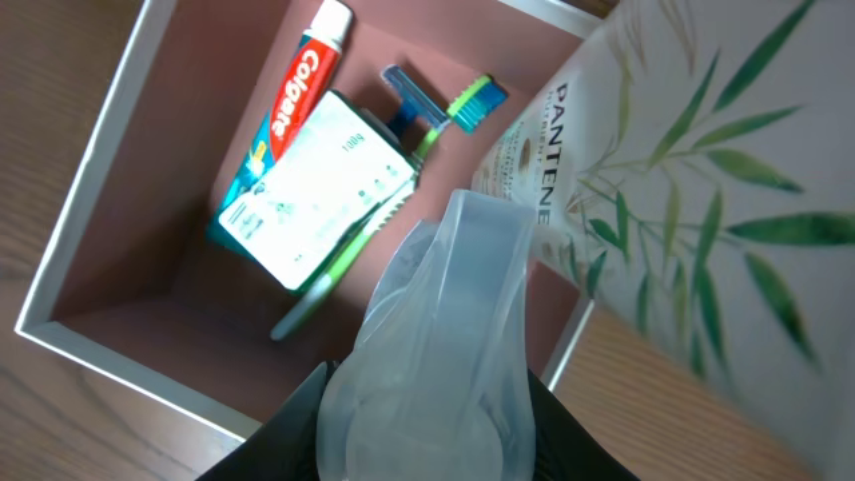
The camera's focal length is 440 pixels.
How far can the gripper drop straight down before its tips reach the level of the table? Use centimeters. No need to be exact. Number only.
15
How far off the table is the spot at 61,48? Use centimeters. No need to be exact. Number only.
0
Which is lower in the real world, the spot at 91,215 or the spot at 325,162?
spot at 325,162
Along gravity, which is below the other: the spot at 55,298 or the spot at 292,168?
spot at 292,168
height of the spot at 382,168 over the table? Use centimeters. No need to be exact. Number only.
4
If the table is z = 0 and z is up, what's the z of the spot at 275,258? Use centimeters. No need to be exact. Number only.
4
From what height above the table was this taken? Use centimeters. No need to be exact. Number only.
24
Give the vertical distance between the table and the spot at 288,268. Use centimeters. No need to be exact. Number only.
4
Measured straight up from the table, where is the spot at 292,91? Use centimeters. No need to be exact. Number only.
2
